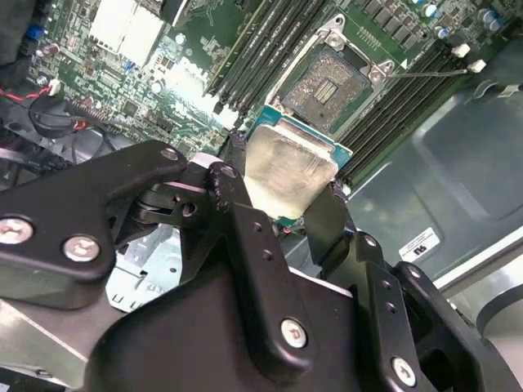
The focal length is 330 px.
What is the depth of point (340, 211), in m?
0.13
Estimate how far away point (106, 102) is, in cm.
28.7
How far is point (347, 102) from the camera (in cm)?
27.9
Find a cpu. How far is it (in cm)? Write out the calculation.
Location: (285, 167)
Opposite edges: (246, 145), (321, 190)
Apparent span = √((321 - 246)² + (190 - 145)²) = 87 px
True span ≈ 4.1 cm
Distance from the camera = focal length × true span / apparent span = 330 × 4.1 / 87 = 15.6 cm
